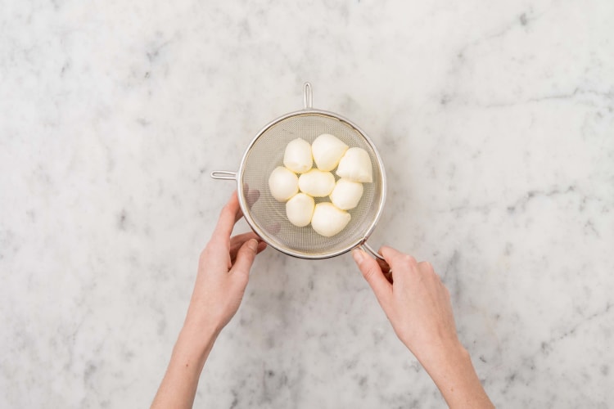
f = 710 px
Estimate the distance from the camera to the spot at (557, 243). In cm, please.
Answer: 96.8
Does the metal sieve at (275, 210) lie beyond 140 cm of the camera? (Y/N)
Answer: N
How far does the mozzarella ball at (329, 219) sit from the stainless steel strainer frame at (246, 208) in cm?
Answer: 10.4
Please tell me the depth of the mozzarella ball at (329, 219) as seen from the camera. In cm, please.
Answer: 87.8
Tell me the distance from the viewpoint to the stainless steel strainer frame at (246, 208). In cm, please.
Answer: 88.4
